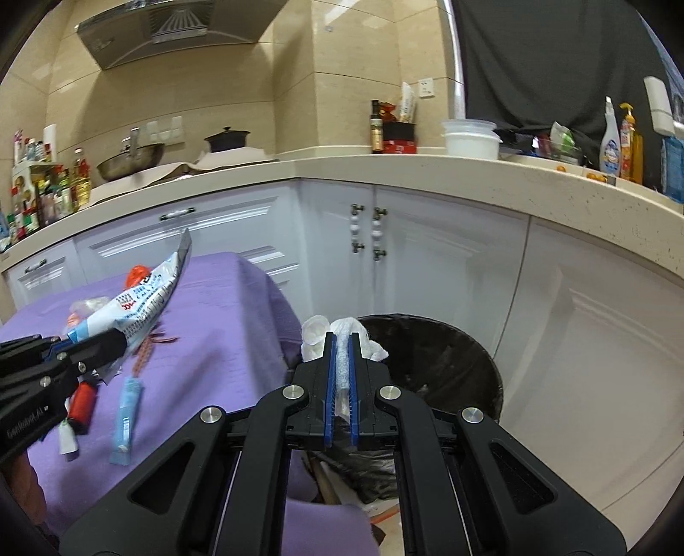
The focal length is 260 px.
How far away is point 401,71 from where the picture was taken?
36.87 inches

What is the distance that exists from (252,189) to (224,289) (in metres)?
0.522

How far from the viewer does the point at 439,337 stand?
386mm

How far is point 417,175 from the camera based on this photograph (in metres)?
0.405

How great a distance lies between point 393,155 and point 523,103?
26.45 inches

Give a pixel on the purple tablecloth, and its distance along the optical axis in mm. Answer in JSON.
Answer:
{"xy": [222, 342], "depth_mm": 257}

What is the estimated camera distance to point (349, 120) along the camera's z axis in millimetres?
929

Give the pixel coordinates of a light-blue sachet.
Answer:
[125, 415]

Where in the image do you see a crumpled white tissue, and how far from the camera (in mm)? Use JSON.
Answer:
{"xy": [342, 338], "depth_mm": 117}

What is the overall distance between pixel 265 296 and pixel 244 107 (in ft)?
3.679

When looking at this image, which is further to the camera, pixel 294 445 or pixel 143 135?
pixel 143 135

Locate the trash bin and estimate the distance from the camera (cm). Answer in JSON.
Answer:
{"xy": [449, 364], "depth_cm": 35.3}

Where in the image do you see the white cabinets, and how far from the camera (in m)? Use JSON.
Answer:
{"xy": [428, 265], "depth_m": 0.480}

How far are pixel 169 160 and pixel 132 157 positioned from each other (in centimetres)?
39.7

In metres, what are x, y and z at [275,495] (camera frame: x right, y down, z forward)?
(-0.015, 0.048, 0.042)

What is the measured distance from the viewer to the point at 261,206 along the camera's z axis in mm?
824

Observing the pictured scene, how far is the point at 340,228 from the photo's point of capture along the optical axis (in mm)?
719

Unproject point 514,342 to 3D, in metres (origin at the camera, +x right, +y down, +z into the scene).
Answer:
(0.273, 0.105, 0.346)

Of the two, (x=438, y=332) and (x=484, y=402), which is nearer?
(x=484, y=402)

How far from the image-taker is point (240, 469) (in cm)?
4.6

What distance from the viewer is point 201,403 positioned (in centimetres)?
18.1
